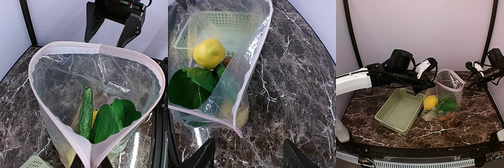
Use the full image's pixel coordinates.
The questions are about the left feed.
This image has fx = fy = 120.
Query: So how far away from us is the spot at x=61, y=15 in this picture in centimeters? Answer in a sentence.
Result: The depth of the spot at x=61, y=15 is 57.3 cm.
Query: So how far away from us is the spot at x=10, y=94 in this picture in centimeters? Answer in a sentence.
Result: The depth of the spot at x=10, y=94 is 48.4 cm.
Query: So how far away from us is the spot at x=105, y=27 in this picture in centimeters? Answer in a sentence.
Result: The depth of the spot at x=105, y=27 is 57.0 cm.
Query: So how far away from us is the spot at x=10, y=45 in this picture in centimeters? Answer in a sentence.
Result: The depth of the spot at x=10, y=45 is 57.3 cm.
